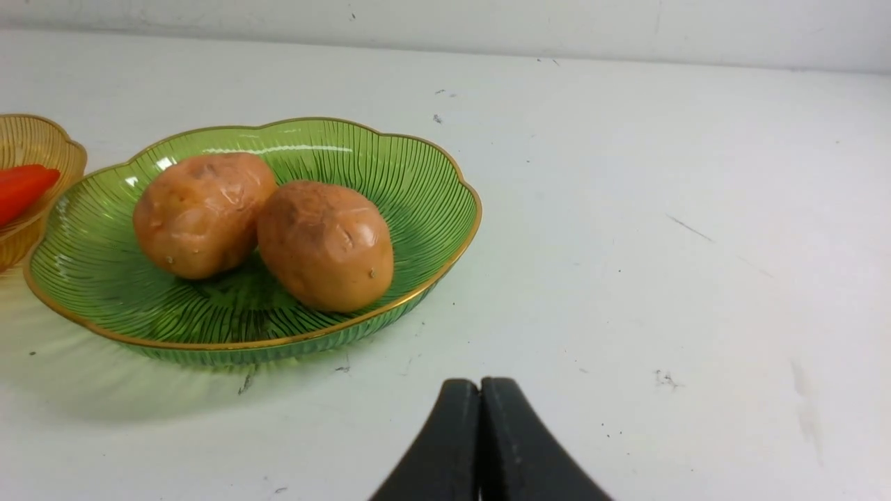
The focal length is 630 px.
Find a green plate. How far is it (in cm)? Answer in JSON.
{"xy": [224, 321], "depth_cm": 34.2}
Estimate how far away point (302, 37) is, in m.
0.759
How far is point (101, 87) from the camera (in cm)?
62.1
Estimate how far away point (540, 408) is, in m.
0.301
